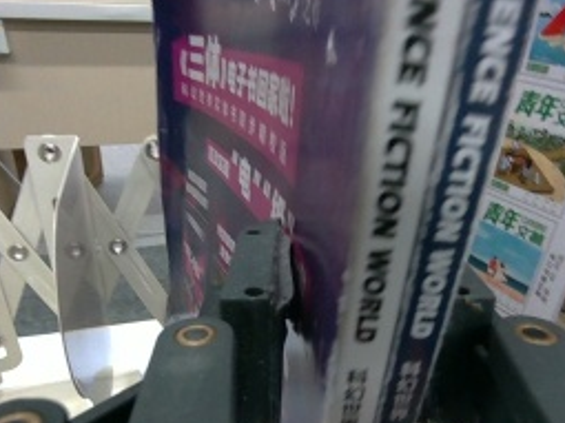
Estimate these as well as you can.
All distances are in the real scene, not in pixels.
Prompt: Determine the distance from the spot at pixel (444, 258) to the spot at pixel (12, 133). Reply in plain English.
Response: Straight line: 1.542 m.

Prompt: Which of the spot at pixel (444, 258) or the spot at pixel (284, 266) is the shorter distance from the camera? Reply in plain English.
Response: That would be the spot at pixel (444, 258).

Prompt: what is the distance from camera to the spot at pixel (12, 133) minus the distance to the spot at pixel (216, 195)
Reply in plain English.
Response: Something like 1.197 m.

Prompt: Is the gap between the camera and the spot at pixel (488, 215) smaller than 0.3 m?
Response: yes

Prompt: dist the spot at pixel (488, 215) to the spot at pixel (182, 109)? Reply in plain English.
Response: They're about 0.122 m apart.

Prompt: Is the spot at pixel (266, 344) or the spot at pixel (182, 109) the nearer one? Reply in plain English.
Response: It looks like the spot at pixel (266, 344) is nearer.

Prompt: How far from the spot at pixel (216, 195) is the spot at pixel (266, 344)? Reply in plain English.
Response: 0.105 m or so.

